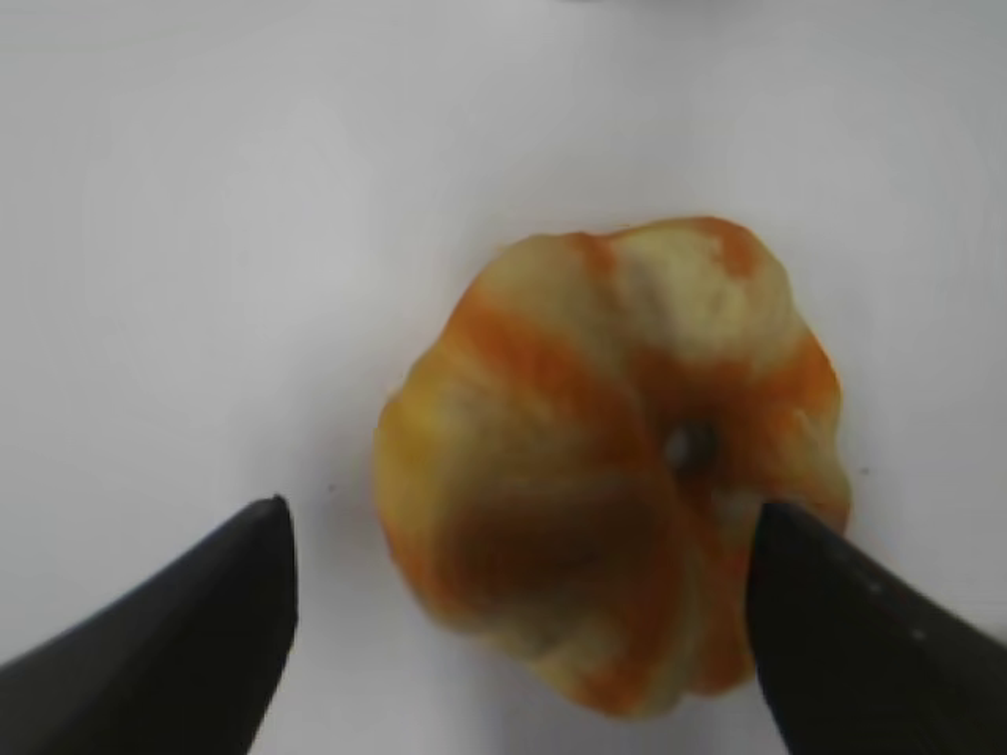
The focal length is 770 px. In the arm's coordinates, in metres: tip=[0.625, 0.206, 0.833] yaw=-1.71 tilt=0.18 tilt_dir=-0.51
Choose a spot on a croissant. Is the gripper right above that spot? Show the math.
Croissant: at (614, 463)
Going straight down, the gripper lands at: (516, 529)
Gap right in the image ≈ 0.018 m
Gap up in the image ≈ 0.012 m
Image right, in the arm's axes = (cos(yaw), sin(yaw)) = (cos(-1.71), sin(-1.71)) = (-0.139, -0.990)
Image up, in the arm's axes = (-sin(yaw), cos(yaw)) = (0.990, -0.139)
Move = gap right * image right + gap up * image up = 0.018 * (-0.139, -0.990) + 0.012 * (0.990, -0.139) = (0.009, -0.019) m
New position = tip + move = (0.625, 0.206) + (0.009, -0.019) = (0.634, 0.187) m
Length of the move = sqrt(0.009^2 + (-0.019)^2) = 0.021 m
Lined up (within 0.02 m)? 0.021 >= 0.02, so no
